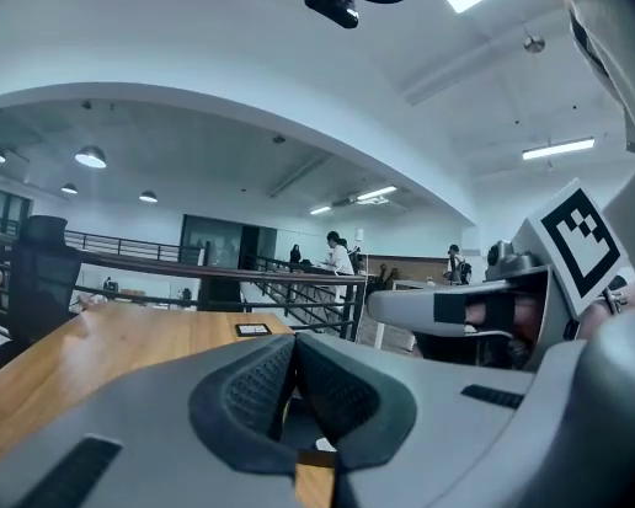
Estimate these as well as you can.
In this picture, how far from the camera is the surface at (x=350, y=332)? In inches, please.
Estimated at 73.7in.
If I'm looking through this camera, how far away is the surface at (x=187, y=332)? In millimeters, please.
Approximately 704mm.
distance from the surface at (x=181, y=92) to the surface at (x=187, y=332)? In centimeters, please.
Straight line: 158.3cm.
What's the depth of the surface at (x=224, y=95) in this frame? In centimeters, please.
99.4cm, roughly.
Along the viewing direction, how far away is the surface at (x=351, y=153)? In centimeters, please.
Looks like 172.1cm.
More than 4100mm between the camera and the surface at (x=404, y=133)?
No.
